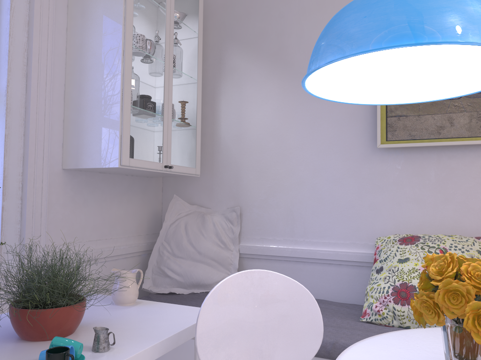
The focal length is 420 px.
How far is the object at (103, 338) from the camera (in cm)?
126.2
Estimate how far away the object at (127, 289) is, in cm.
183.1
